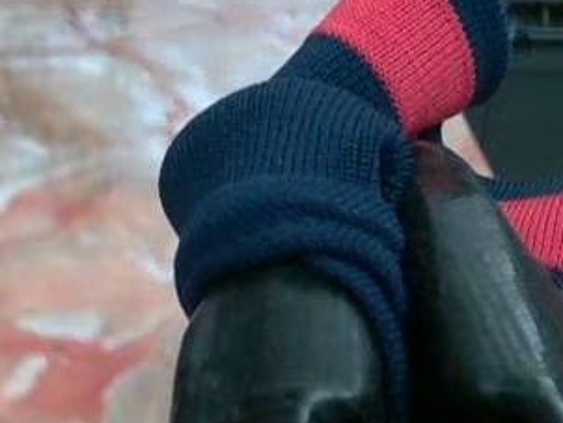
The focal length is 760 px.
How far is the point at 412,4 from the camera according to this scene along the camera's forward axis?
0.089 meters

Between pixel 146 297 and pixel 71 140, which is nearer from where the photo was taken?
pixel 146 297

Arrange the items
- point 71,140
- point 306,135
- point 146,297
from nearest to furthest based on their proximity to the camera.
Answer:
1. point 306,135
2. point 146,297
3. point 71,140

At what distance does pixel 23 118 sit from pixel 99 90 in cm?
7.1

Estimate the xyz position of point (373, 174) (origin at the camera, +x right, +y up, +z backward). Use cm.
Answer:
(0.9, 0.4, -7.3)

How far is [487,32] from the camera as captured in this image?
9.1cm

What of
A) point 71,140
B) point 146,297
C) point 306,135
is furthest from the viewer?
point 71,140

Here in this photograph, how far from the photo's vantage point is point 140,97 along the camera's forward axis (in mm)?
526

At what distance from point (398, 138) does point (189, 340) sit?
3.0 cm

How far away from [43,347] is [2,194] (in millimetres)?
140

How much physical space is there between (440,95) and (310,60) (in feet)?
0.056

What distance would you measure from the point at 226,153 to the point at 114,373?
7.85 inches

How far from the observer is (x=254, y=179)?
0.220ft

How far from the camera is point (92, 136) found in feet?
1.502

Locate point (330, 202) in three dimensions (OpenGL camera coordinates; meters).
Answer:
(0.004, 0.001, -0.066)

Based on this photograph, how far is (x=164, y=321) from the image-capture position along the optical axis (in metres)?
0.283

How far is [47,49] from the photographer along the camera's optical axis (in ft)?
2.124

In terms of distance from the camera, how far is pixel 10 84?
1.805 feet

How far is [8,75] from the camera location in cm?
57.0

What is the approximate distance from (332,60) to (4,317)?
0.233m

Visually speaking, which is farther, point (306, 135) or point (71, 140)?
point (71, 140)

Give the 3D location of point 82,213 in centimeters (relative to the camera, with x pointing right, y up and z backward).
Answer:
(-9.7, 0.0, -36.4)
